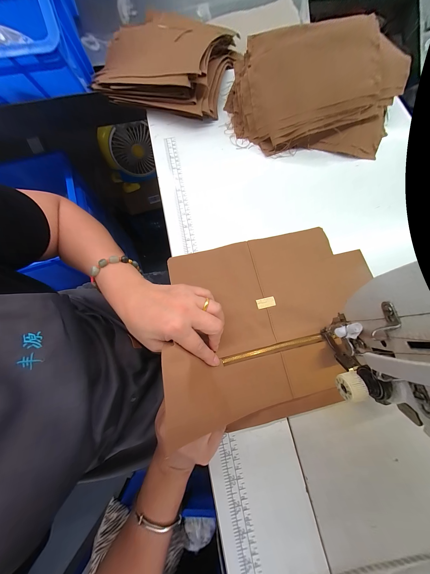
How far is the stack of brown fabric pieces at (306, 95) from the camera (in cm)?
33.6
